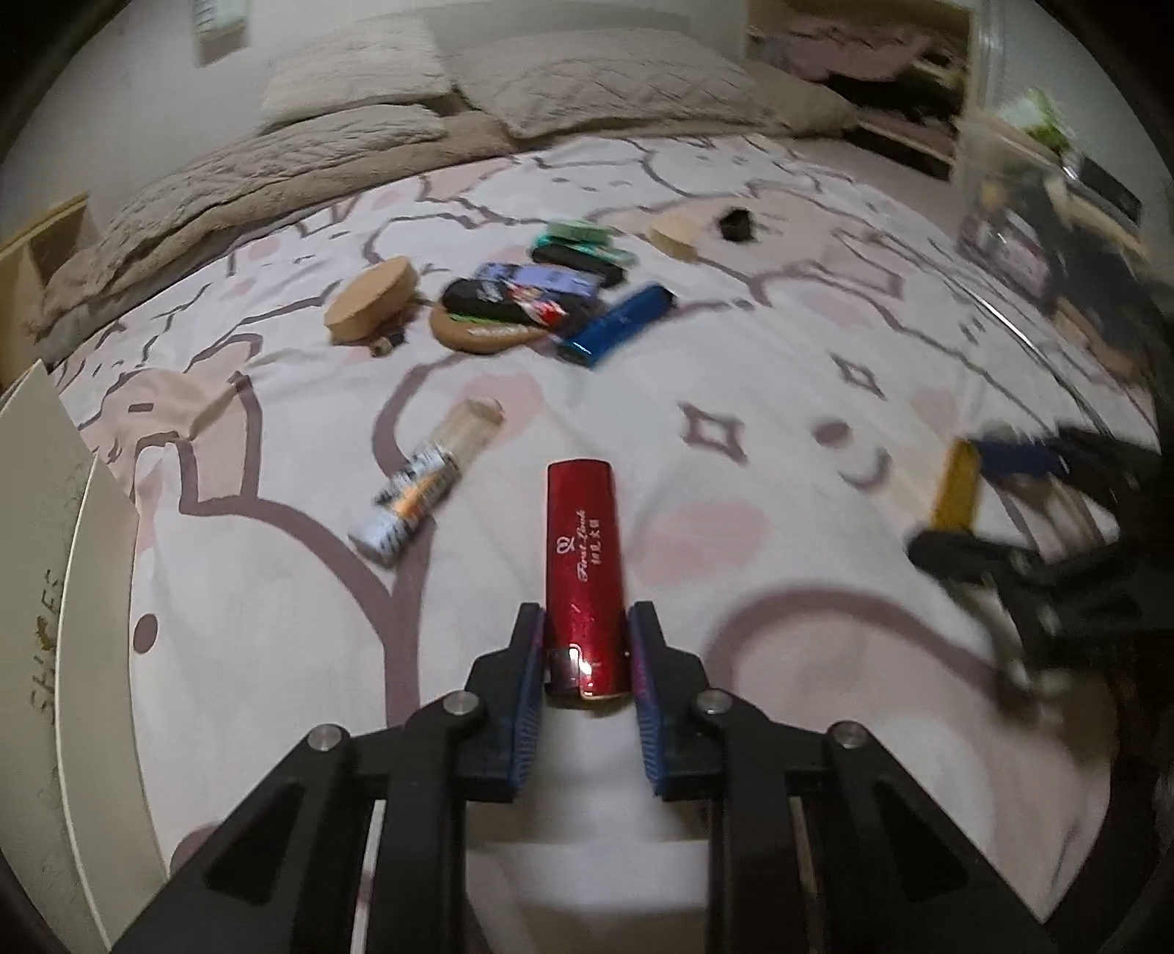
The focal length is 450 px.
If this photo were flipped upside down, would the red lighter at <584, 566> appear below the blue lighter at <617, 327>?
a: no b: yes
a
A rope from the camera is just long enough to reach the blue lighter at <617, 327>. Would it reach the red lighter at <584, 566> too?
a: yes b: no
a
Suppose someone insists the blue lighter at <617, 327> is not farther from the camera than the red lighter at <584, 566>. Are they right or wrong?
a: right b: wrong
b
